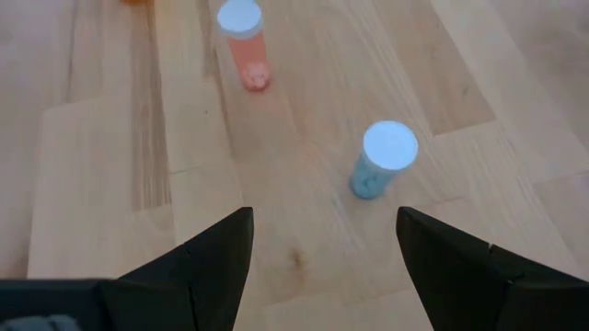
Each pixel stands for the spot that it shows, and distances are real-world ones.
Going straight from the spot at x=411, y=176 to the spot at x=466, y=160 covers 4.0 cm.
The z-distance from the camera to the spot at x=466, y=160 is 20.1 cm.
Of the spot at x=491, y=197 and the spot at x=426, y=258, the camera is closer to the spot at x=426, y=258.
By my estimate, the spot at x=446, y=227 is 8.6 cm from the camera.
